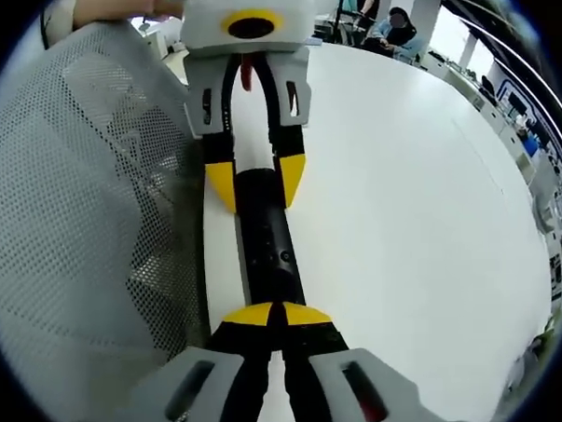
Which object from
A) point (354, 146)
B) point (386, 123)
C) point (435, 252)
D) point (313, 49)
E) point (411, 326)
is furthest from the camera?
point (313, 49)

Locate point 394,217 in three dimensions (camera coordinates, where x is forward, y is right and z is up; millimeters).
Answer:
(185, 121, -6)

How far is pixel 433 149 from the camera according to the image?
253 millimetres

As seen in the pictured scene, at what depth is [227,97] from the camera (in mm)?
133

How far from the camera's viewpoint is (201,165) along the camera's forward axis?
0.705 feet

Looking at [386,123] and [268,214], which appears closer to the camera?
[268,214]

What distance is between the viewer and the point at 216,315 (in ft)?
0.444

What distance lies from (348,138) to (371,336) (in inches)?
9.07

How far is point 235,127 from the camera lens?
0.780 feet

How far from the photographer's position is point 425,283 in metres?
0.151

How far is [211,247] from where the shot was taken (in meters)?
0.162

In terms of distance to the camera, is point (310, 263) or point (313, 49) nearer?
point (310, 263)

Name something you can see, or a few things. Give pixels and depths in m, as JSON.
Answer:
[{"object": "remote", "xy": [269, 242], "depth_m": 0.154}]

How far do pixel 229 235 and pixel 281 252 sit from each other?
0.050 meters

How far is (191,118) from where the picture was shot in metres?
0.126

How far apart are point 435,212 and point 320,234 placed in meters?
0.161

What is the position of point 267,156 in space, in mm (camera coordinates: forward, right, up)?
(214, -15, 62)

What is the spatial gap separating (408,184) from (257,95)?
261 mm
